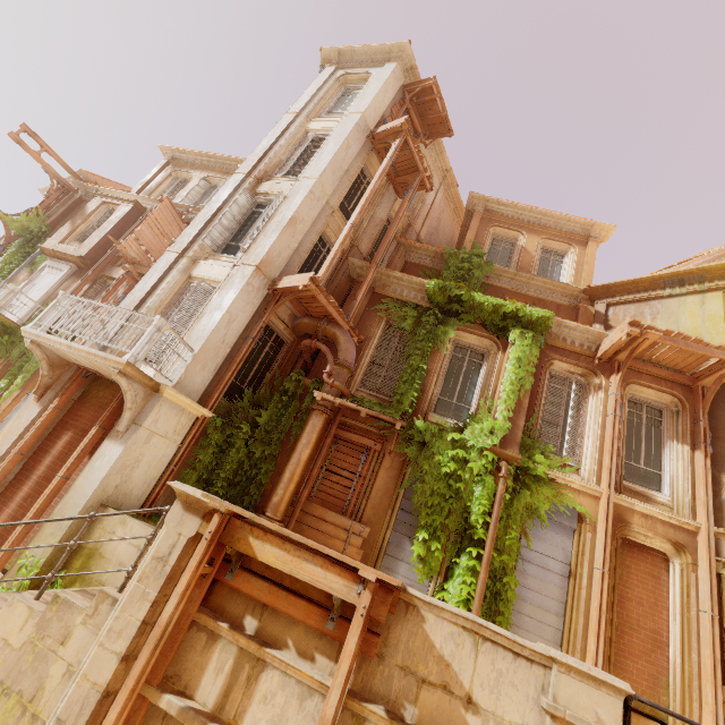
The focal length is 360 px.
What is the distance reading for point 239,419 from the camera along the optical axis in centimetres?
921

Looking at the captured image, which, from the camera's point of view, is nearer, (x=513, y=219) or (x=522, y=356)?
(x=522, y=356)

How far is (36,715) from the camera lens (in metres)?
3.54

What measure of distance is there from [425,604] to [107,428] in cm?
771

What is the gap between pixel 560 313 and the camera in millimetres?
14523

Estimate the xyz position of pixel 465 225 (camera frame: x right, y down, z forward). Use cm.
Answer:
(522, -695, 1845)

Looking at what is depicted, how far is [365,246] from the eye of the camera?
44.7 feet

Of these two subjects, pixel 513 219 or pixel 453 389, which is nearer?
pixel 453 389

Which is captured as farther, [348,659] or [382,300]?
[382,300]

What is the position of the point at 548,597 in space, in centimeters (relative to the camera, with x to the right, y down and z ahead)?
(425, 536, 827)

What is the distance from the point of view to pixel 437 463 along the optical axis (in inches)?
362

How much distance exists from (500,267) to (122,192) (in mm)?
18962

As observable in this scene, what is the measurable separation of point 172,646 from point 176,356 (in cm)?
581

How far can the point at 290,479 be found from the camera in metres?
8.45

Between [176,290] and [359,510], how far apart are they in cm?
777

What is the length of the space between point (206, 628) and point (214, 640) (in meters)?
0.15

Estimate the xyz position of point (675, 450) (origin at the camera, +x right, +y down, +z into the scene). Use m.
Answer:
(8.39, 2.35, 9.71)

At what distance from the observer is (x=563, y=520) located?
8930 millimetres

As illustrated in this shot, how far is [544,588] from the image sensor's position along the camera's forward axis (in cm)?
835

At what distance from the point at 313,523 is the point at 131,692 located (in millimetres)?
5672

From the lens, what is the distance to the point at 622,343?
9.88 metres

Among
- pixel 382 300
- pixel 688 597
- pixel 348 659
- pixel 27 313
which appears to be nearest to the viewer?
pixel 348 659

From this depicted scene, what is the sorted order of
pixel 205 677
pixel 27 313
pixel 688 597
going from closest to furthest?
pixel 205 677 < pixel 688 597 < pixel 27 313
